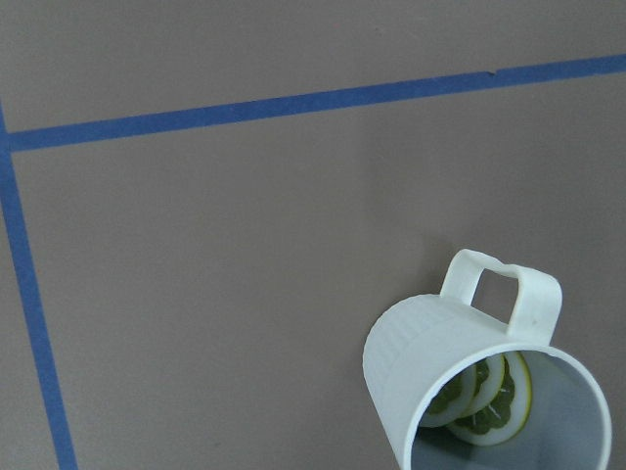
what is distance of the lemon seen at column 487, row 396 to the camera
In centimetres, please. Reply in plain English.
The z-distance from the camera to the lemon seen at column 487, row 396 is 23 cm.
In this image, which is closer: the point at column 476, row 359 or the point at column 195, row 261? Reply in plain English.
When the point at column 476, row 359 and the point at column 195, row 261 are compared by distance to the camera, the closer is the point at column 476, row 359.
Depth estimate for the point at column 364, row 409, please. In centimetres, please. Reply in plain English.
The point at column 364, row 409 sits 27 cm from the camera.
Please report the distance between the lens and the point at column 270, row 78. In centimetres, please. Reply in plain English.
The camera is separated from the point at column 270, row 78 by 24 cm.
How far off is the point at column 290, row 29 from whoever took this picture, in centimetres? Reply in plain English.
From where the picture was taken, the point at column 290, row 29 is about 24 cm away.
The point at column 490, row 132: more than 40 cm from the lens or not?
no
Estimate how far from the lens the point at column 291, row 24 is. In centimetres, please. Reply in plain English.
The point at column 291, row 24 lies at roughly 24 cm from the camera.
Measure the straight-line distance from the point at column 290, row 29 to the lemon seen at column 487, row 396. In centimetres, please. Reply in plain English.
The actual distance between the point at column 290, row 29 and the lemon seen at column 487, row 396 is close to 21 cm.
